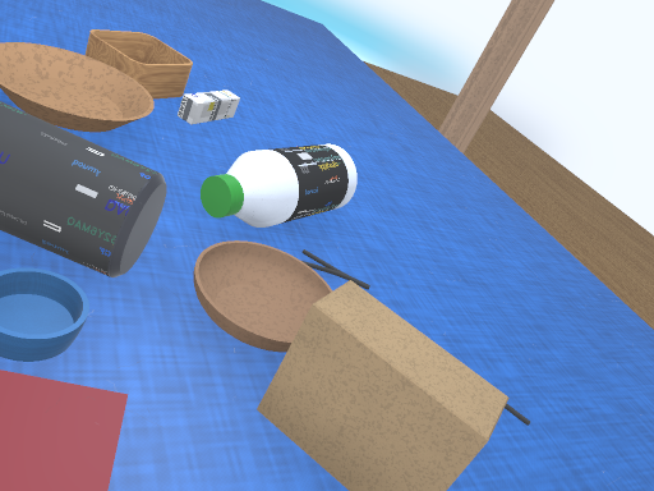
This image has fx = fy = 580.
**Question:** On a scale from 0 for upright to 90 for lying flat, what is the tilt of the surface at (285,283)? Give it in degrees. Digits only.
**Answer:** 49

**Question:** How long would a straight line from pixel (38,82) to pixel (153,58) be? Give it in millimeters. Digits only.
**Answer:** 160

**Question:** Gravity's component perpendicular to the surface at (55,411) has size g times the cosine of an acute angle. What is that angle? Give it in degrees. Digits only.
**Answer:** 0

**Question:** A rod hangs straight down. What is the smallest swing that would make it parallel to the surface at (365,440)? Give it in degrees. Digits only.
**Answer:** 0

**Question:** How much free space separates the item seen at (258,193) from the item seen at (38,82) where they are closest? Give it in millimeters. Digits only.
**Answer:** 92

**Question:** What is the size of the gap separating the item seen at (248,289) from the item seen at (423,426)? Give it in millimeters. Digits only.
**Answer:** 5

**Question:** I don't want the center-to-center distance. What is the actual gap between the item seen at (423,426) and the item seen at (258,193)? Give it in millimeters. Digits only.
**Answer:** 129

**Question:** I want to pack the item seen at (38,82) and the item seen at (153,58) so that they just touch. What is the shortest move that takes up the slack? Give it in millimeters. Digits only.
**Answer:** 5

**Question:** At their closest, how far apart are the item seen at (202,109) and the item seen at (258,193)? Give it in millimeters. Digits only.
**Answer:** 117

